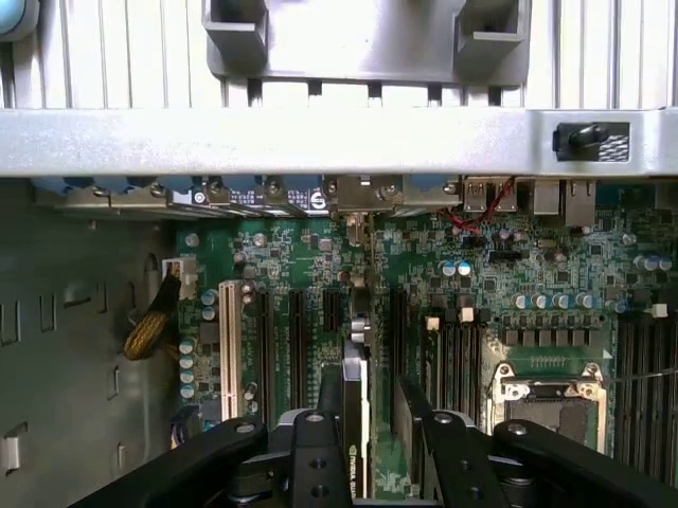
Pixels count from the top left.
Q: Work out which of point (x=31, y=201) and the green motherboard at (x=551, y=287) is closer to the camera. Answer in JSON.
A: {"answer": "point (x=31, y=201)"}
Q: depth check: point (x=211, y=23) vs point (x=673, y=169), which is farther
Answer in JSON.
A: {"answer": "point (x=211, y=23)"}
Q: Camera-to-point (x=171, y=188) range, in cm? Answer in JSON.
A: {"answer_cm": 13.9}
